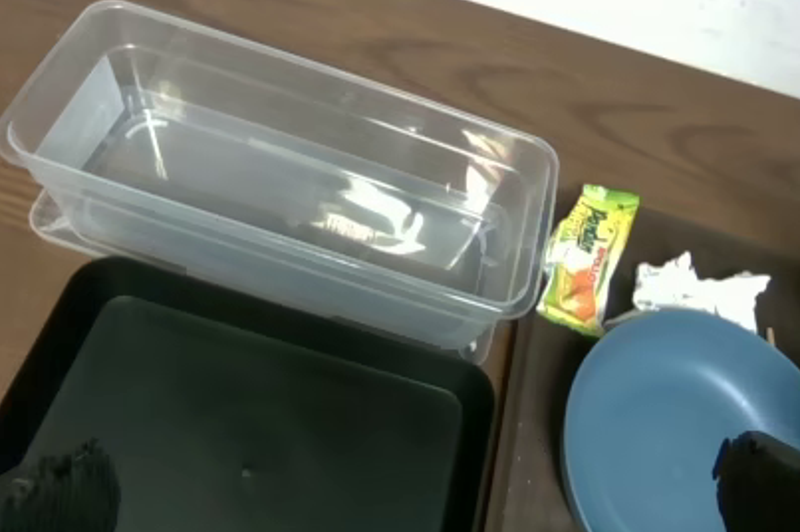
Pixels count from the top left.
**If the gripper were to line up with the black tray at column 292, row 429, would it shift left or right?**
left

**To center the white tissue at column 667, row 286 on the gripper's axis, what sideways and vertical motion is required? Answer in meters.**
right: 0.192 m, down: 0.172 m

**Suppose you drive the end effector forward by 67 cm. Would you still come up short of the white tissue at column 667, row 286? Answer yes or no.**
no

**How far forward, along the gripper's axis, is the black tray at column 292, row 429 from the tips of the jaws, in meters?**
roughly 0.239 m

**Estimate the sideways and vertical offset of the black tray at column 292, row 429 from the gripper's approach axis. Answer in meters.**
left: 0.075 m, down: 0.211 m

